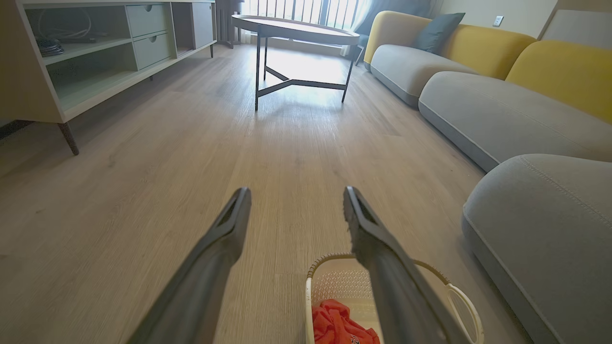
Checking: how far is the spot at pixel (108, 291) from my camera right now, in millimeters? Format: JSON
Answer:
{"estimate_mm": 513}
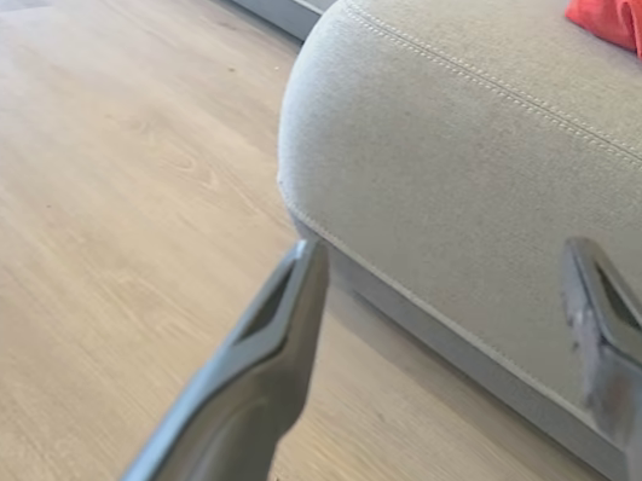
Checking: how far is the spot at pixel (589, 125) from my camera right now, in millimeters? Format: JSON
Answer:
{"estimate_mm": 399}
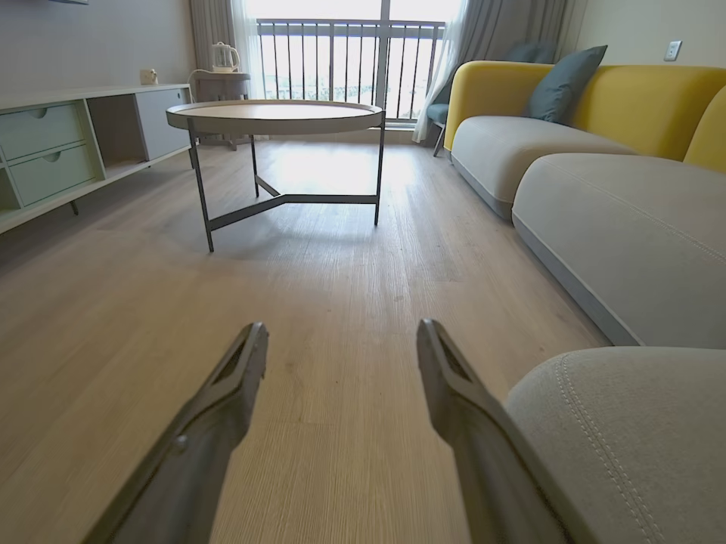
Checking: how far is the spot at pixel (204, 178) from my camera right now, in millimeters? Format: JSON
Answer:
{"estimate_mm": 2123}
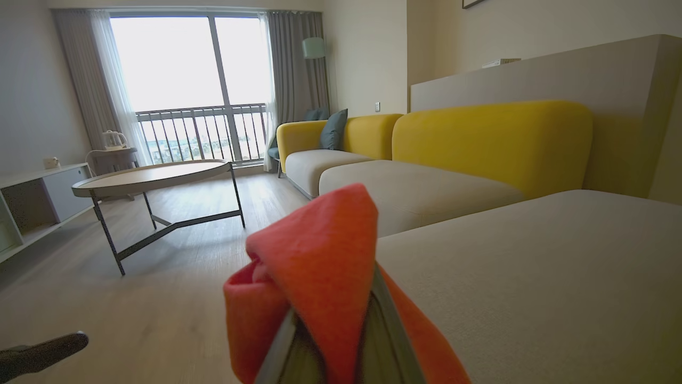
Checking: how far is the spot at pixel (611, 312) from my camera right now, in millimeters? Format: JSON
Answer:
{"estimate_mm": 347}
